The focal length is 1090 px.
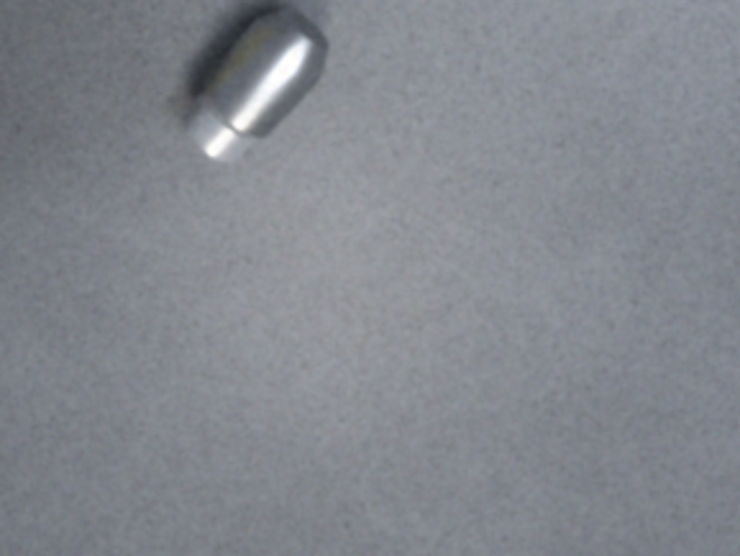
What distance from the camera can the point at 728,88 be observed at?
294 millimetres

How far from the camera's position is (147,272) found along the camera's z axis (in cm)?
32.2

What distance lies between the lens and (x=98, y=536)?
0.380 meters

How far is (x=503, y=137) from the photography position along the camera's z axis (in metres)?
0.301

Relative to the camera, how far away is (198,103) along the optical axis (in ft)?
0.913

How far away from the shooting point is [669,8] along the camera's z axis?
28.2 centimetres

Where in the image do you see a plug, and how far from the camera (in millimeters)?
(257, 85), 268 millimeters
